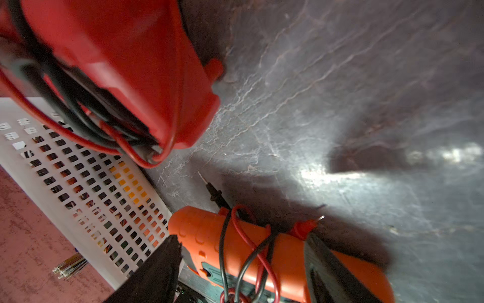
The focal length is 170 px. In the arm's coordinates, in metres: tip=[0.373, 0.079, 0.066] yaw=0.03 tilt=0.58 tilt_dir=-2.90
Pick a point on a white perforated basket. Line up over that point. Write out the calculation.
White perforated basket: at (89, 188)
Going straight down, the gripper lands at: (277, 184)
Error right in the image ~ -0.206 m
Error up in the image ~ -0.058 m
Image right, in the arm's axes = (cos(yaw), sin(yaw)) = (cos(0.03), sin(0.03)) = (1.000, 0.030)
Image up, in the arm's axes = (-sin(yaw), cos(yaw)) = (-0.030, 1.000)
Move = error right * image right + error up * image up = -0.206 * (1.000, 0.030) + (-0.058) * (-0.030, 1.000) = (-0.204, -0.064) m
New position = tip + move = (0.373, 0.079) + (-0.204, -0.064) = (0.169, 0.015) m
Distance to move = sqrt((-0.204)**2 + (-0.064)**2) = 0.214 m
Lined up already (within 0.02 m)? 0.214 >= 0.02, so no
